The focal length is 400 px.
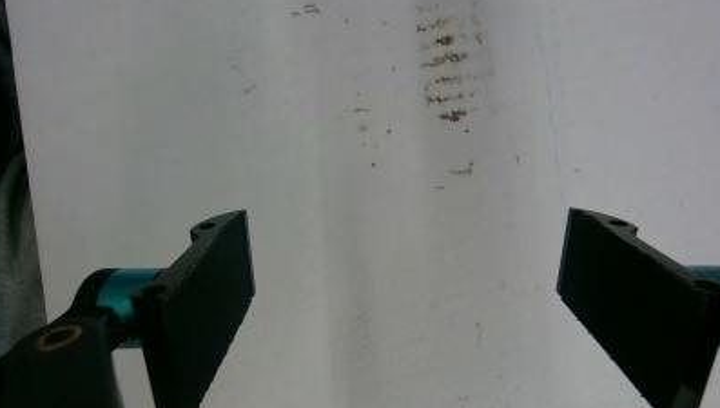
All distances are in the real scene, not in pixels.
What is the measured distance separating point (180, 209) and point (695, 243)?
0.317m

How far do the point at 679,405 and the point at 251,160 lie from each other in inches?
8.11

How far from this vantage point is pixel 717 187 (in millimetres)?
250

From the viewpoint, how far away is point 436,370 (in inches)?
9.12

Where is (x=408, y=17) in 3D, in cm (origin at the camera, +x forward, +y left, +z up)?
(23.5, -2.9, 11.2)

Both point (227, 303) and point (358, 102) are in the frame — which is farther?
point (358, 102)

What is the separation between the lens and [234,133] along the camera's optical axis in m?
0.225

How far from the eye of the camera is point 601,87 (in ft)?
0.803

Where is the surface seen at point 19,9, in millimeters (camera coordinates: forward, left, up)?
(217, 186, 106)

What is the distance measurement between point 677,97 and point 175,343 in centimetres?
31.1

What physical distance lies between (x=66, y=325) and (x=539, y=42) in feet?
0.876

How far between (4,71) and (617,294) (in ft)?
1.432

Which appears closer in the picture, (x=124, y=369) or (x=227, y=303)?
(x=227, y=303)

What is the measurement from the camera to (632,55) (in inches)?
9.72

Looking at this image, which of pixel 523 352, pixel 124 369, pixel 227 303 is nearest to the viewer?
pixel 227 303

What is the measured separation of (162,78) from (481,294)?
0.223 m

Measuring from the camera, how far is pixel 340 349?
0.227 m

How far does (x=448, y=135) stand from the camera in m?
0.236

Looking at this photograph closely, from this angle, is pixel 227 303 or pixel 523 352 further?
pixel 523 352

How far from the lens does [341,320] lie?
0.747 ft

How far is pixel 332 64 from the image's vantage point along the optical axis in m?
0.231

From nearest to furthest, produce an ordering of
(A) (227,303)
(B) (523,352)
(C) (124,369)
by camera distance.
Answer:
(A) (227,303), (C) (124,369), (B) (523,352)

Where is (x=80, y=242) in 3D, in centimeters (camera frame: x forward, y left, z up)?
(21.7, 15.3, -2.1)
